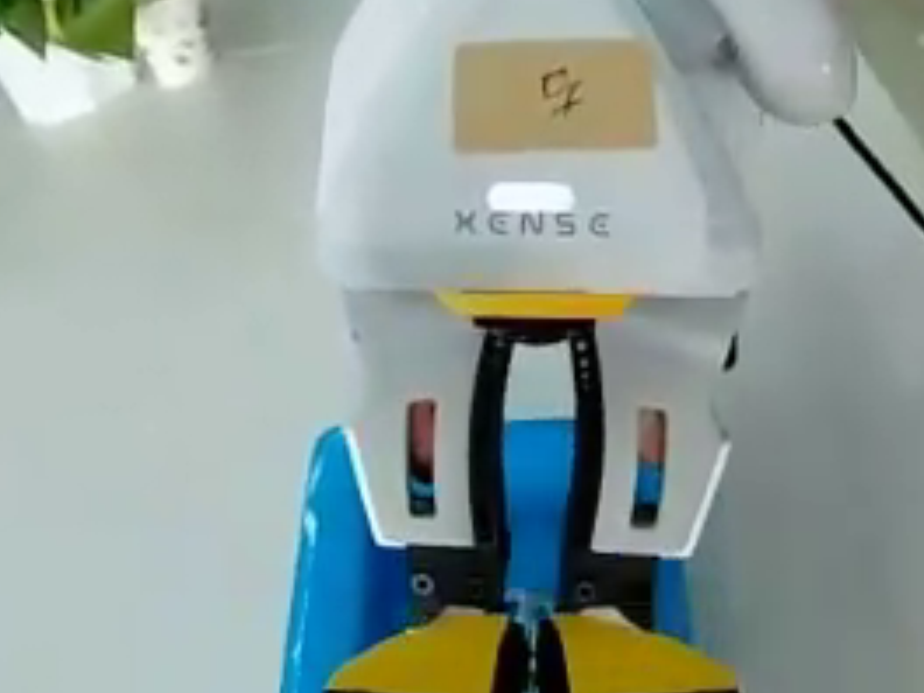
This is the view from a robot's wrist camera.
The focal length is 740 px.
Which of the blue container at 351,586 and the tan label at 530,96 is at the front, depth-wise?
tan label
